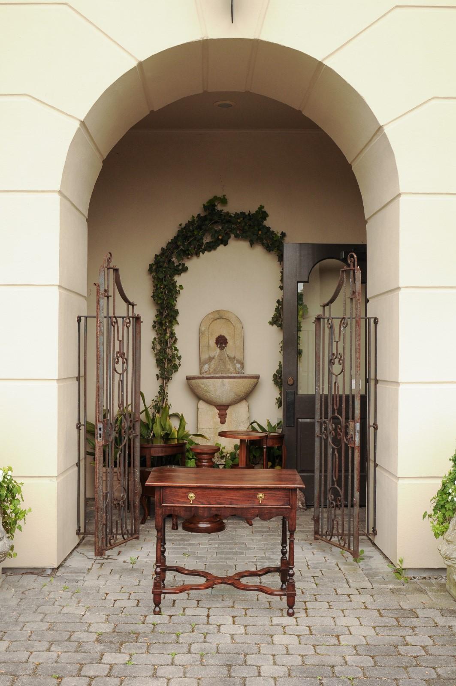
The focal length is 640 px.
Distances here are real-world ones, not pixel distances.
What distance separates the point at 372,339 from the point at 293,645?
2.39m

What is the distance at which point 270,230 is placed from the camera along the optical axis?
21.9 feet

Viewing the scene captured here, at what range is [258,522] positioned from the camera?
534 cm

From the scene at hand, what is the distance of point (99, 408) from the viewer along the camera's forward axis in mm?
4199

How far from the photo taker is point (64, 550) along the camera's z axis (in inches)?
167

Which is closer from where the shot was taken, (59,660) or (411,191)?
(59,660)

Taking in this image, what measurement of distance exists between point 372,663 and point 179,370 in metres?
4.19

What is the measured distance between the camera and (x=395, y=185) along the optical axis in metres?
4.18

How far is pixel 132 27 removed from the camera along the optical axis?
13.4 ft

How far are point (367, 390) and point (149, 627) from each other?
92.6 inches

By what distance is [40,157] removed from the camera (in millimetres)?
4066

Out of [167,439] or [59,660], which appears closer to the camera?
[59,660]

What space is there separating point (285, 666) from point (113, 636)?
86cm

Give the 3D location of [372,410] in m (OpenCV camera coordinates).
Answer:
(1.09, 0.51, 4.79)

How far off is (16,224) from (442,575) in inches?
139

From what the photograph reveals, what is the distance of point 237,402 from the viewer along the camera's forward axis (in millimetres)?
6500

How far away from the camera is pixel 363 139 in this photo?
4.48 metres

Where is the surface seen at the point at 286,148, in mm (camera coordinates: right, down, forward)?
(619, -2070, 6762)

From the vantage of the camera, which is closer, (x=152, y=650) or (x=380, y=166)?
(x=152, y=650)

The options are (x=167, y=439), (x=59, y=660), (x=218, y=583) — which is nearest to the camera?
(x=59, y=660)

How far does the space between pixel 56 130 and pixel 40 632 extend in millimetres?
2944

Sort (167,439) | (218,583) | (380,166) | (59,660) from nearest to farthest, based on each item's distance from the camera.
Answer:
(59,660) → (218,583) → (380,166) → (167,439)

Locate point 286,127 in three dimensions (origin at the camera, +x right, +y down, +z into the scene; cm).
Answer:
(61, -225, 664)
